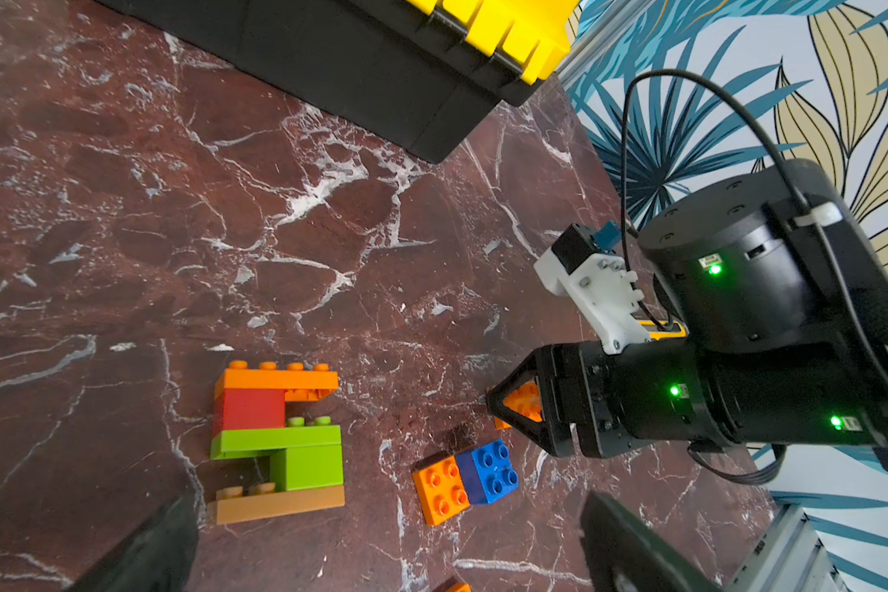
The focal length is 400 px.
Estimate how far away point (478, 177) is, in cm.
46.1
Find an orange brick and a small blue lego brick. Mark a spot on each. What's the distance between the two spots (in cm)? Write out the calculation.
Orange brick: at (438, 483), depth ≈ 26.5 cm
Small blue lego brick: at (490, 478), depth ≈ 26.7 cm
Gap in the image plane ≈ 3.5 cm
Depth gap = 26.7 - 26.5 = 0.2 cm
Total distance = sqrt(gap in the image plane^2 + depth gap^2) = sqrt(3.5^2 + 0.2^2) = 3.5 cm
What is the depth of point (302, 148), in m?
0.340
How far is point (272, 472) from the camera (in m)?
0.218
